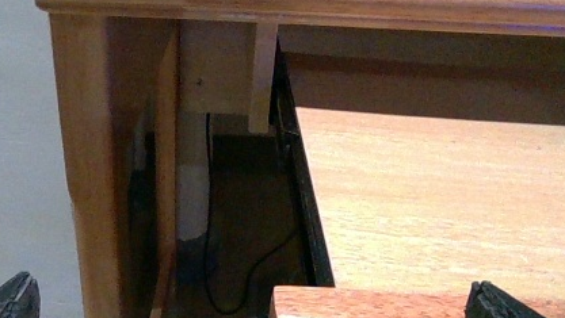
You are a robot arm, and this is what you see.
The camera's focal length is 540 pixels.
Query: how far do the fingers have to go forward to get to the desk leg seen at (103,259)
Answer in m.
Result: About 0.281 m, forward only.
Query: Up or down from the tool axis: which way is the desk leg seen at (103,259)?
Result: Move the gripper down.
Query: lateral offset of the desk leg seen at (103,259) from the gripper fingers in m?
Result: Best guess: 0.092 m left.
